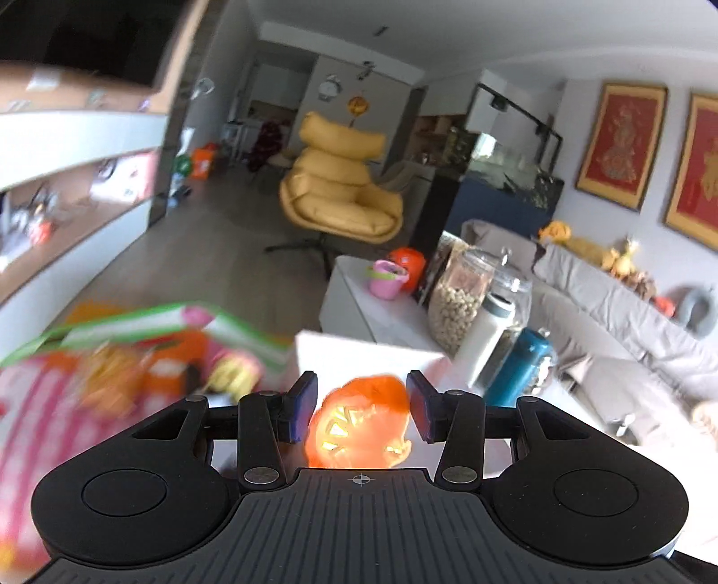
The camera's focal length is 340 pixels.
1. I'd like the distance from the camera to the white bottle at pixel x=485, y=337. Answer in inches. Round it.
Approximately 25 inches.
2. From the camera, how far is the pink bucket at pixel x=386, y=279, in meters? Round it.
About 1.00 meters from the camera.
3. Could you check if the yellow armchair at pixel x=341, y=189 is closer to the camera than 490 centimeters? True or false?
true
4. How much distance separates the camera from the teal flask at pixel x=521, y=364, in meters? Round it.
Close to 0.53 meters.
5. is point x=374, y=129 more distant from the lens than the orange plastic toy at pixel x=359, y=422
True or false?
true
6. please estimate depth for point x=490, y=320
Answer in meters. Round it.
Roughly 0.63 meters from the viewpoint.
